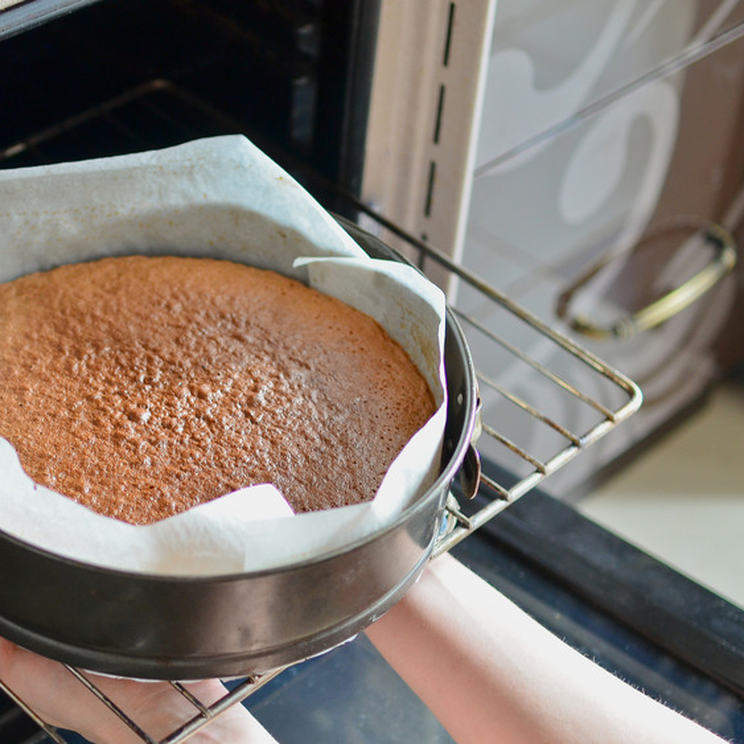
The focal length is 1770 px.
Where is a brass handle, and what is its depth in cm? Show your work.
Pixel: (664, 301)
Endpoints: (570, 327), (736, 249)
Apparent size = √((736 − 570)² + (327 − 249)²) = 183 px
Actual size ≈ 11.8 cm
Depth = focal length × actual size ÷ apparent size = 1770 × 11.8 ÷ 183 = 114.1 cm
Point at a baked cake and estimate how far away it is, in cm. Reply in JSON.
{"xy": [177, 383], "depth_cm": 74.3}
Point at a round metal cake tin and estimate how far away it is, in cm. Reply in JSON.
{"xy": [179, 604], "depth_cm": 63.5}
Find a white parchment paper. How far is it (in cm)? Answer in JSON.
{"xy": [148, 223], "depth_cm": 81.1}
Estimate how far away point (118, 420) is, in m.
0.727
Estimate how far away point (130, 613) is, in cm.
64.1
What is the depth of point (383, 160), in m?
0.856
